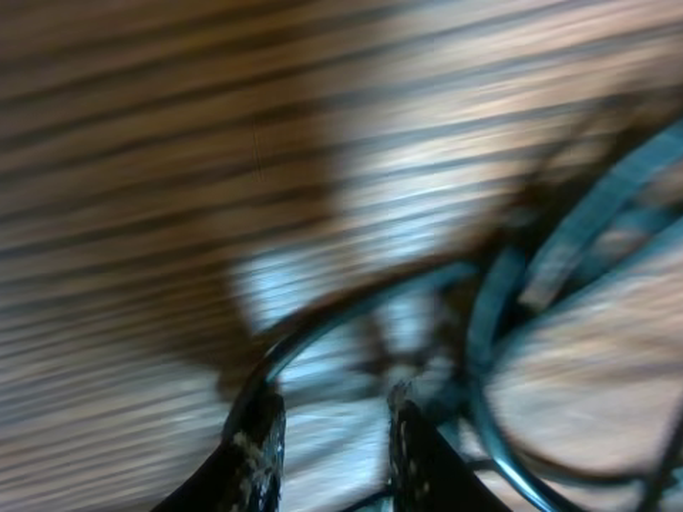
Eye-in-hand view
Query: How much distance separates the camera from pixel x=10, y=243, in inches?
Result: 2.7 in
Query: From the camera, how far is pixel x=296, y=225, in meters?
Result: 0.074 m
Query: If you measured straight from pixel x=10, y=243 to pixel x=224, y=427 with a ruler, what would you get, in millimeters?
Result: 54 mm
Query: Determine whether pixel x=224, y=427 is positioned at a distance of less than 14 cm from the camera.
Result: Yes
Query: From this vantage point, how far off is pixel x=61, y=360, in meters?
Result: 0.082 m
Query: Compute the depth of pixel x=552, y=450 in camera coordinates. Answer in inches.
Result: 4.9 in
